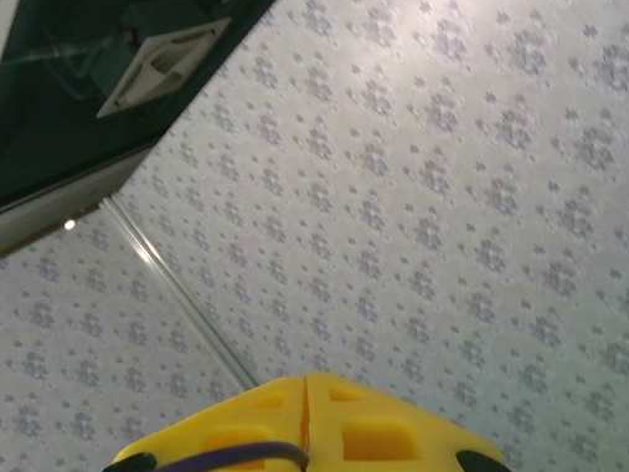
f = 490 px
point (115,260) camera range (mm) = 960
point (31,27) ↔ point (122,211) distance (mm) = 2428
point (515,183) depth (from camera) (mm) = 595
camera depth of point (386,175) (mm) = 675
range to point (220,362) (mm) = 1024
